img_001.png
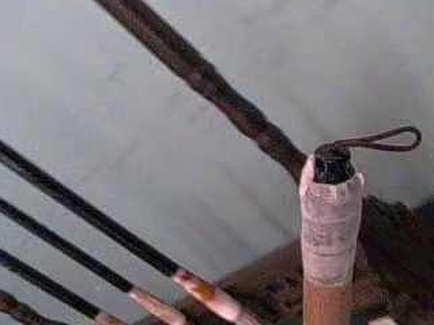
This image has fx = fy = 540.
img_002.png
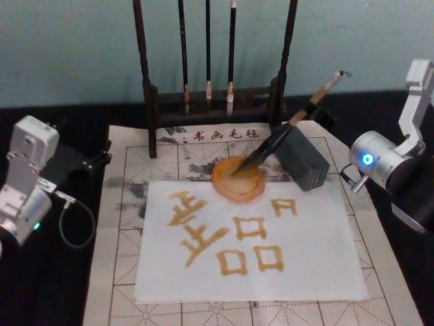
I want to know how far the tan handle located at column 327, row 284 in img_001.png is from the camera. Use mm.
137 millimetres.

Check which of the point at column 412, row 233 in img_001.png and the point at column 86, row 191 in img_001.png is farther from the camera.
The point at column 86, row 191 in img_001.png.

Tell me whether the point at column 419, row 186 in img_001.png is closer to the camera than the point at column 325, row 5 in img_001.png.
No.

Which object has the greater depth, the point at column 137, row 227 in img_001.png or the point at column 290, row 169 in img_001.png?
The point at column 137, row 227 in img_001.png.

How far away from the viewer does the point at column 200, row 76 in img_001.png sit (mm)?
218 millimetres.

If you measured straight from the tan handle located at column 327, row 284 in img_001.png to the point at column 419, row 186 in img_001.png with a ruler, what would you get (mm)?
269 millimetres.

